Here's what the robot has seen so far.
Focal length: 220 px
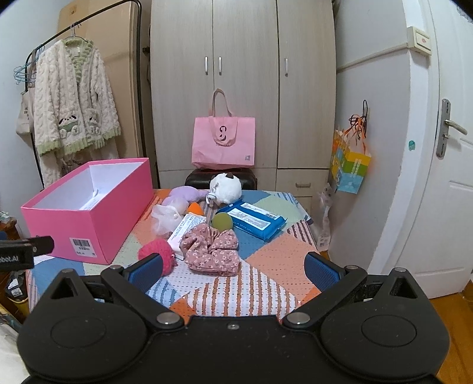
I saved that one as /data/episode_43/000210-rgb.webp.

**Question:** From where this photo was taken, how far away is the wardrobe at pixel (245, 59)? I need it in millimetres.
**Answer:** 978

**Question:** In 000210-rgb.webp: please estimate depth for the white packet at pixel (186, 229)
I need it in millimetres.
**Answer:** 382

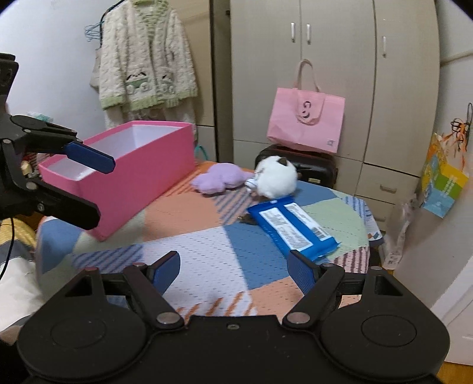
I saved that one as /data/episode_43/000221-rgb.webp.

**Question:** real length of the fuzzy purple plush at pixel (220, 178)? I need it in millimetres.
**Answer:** 102

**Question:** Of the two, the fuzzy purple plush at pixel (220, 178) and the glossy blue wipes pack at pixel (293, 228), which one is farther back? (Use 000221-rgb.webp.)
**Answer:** fuzzy purple plush

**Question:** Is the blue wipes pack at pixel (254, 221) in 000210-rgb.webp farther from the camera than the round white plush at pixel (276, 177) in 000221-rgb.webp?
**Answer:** yes

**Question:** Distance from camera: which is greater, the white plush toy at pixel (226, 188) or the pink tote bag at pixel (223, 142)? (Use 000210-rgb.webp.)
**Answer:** pink tote bag

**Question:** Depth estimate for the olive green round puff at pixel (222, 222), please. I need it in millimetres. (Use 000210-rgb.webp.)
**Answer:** 405

